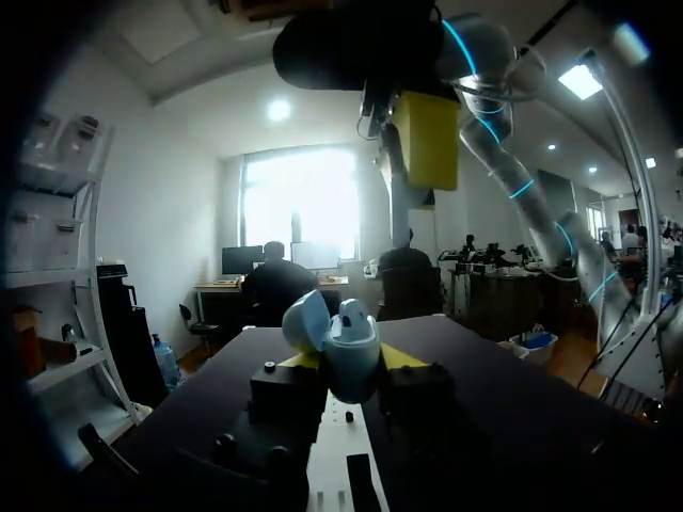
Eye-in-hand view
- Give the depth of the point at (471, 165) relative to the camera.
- 2.61 m
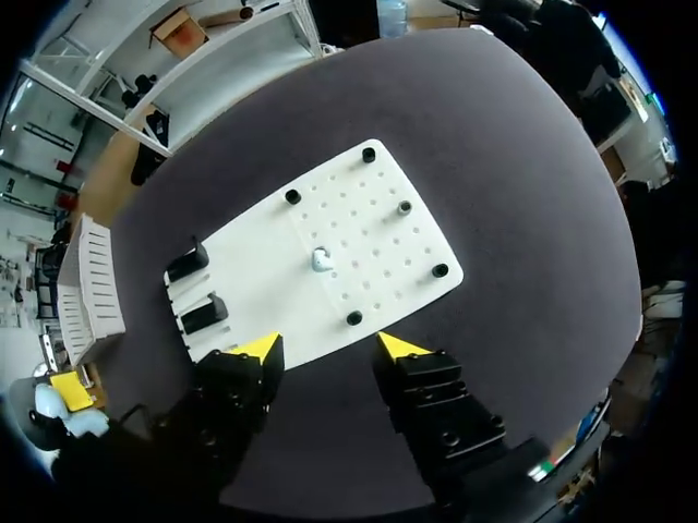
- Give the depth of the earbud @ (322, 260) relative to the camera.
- 0.16 m
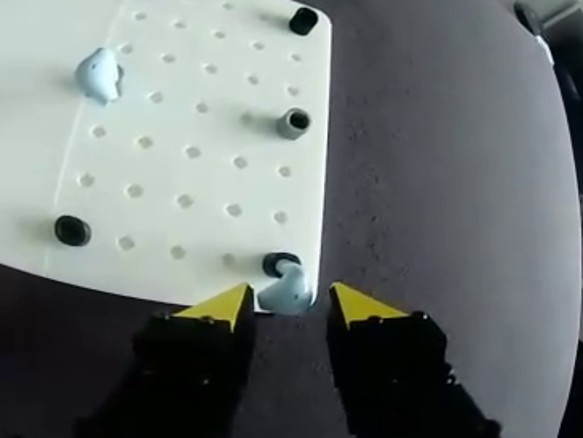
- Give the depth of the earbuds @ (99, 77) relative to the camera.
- 0.09 m
